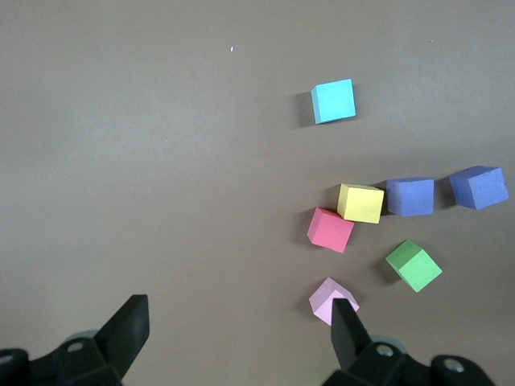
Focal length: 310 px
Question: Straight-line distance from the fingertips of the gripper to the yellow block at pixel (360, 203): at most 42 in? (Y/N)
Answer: Y.

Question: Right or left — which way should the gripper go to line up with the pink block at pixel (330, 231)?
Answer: Right.

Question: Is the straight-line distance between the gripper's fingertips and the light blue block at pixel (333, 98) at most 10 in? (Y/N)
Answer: N.

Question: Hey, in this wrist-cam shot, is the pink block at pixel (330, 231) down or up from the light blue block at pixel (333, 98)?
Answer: Down.

